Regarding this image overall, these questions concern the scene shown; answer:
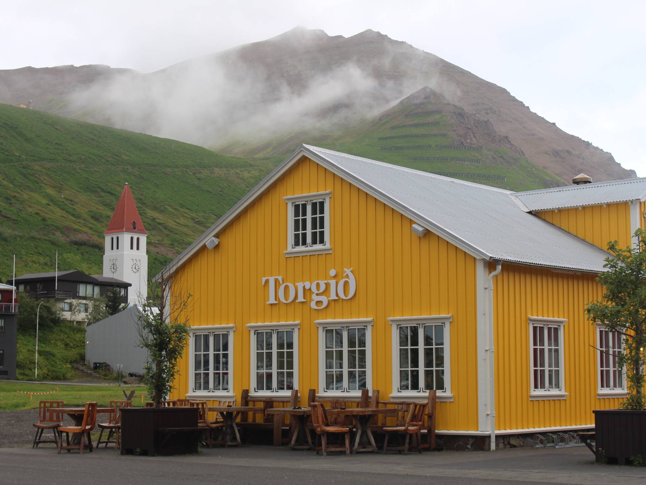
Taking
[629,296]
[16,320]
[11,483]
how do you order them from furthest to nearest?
[16,320]
[629,296]
[11,483]

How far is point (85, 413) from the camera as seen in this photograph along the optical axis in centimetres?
1839

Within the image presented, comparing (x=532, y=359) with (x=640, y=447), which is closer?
(x=640, y=447)

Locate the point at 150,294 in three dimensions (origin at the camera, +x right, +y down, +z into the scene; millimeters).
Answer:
(-4279, 1293, 22564)

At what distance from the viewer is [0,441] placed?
71.4 ft

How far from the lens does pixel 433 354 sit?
18.6 metres

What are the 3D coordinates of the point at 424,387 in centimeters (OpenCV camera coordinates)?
(208, 297, 1865)

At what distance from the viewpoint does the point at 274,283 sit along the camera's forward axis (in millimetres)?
21739

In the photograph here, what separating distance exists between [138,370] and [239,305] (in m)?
53.0

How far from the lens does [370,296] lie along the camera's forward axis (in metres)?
19.9

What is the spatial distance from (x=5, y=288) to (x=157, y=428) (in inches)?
2435

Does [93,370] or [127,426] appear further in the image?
[93,370]

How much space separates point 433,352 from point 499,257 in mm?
2420

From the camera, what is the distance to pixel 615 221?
76.2ft

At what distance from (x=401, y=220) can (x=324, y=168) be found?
8.78 ft

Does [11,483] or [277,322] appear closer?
[11,483]

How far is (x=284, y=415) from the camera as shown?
68.1 ft

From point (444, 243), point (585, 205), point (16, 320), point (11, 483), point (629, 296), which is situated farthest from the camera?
point (16, 320)

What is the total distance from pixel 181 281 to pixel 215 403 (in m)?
3.43

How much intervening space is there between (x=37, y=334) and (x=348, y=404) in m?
60.9

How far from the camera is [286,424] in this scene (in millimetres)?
20800

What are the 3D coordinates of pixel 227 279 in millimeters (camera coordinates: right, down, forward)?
(-2392, 919, 22806)

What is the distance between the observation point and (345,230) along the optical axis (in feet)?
67.6
